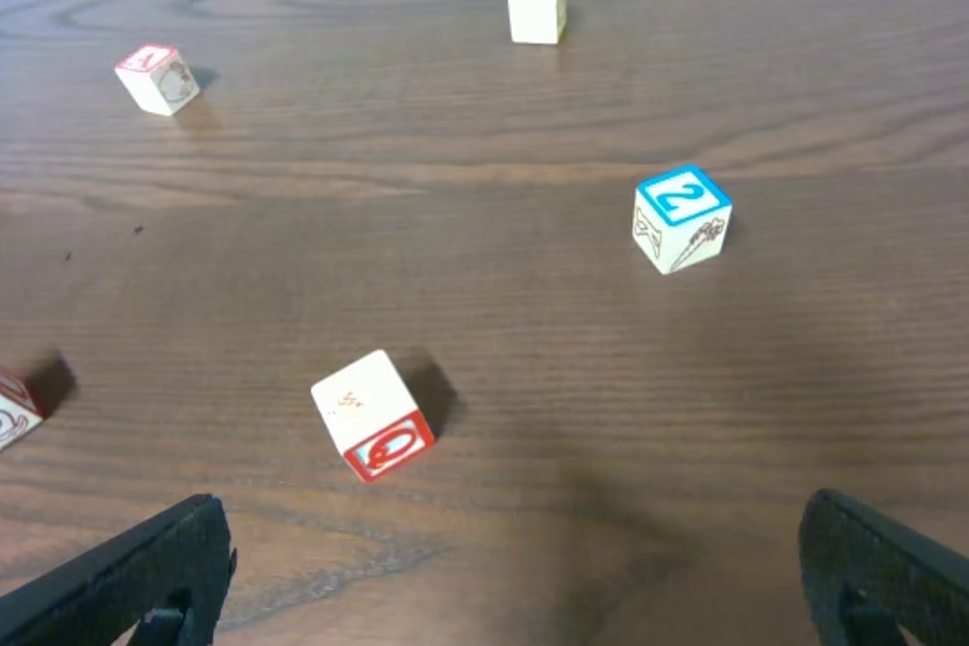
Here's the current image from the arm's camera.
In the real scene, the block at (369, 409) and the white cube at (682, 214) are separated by 14.4 cm, point to point.
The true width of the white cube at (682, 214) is 4.2 cm.
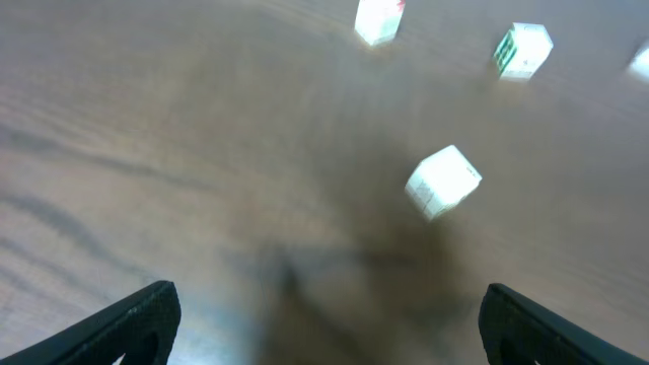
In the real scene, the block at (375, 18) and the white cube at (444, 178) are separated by 16.6 cm, point to point.
